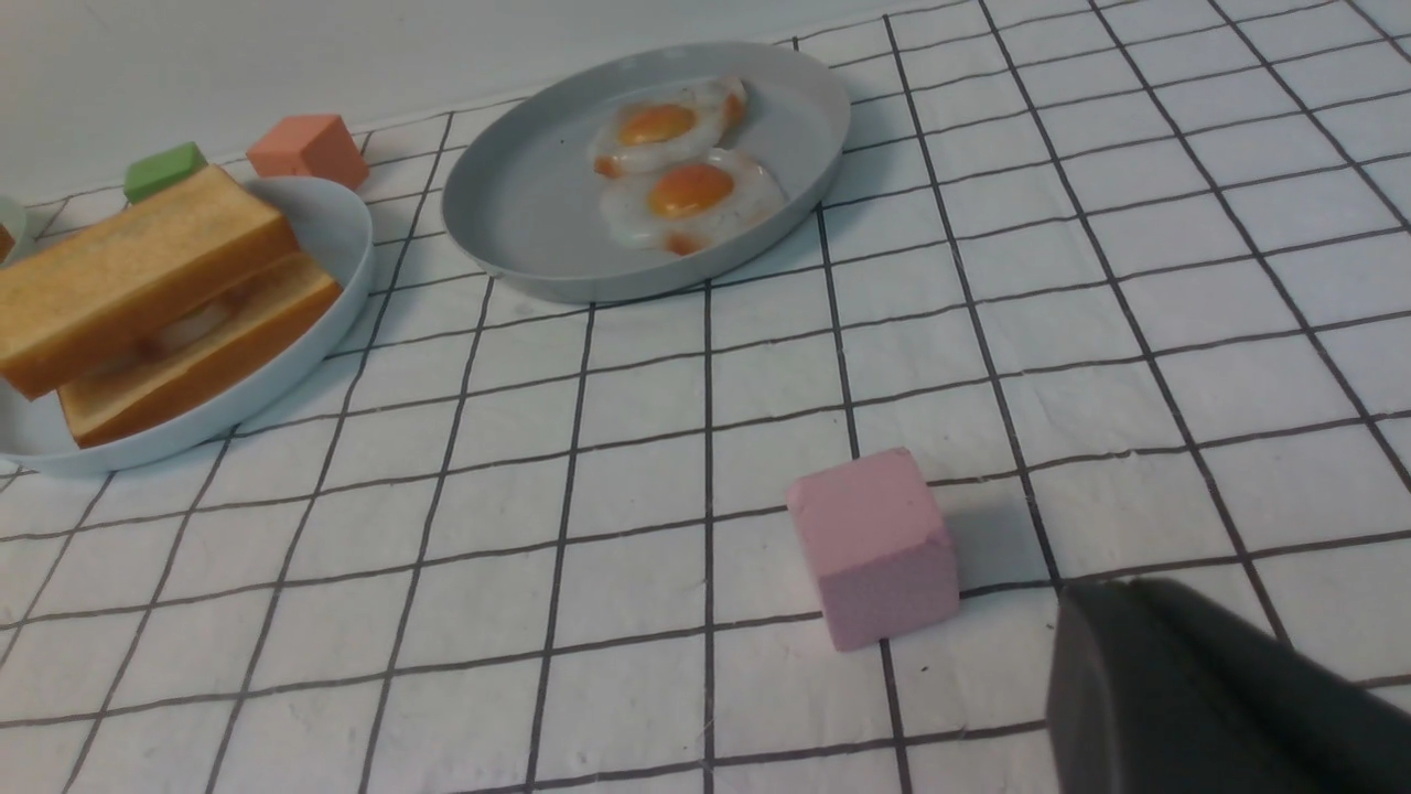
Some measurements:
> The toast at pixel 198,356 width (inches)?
Approximately 1.4 in.
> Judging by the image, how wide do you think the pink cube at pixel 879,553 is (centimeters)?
Approximately 3.5 cm.
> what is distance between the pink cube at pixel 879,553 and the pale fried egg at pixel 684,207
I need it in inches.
Approximately 8.7 in.
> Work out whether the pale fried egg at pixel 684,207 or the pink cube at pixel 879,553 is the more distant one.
The pale fried egg.
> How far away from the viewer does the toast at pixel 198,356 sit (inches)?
Approximately 15.9 in.
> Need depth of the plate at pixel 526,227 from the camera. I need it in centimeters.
Approximately 45.4 cm.
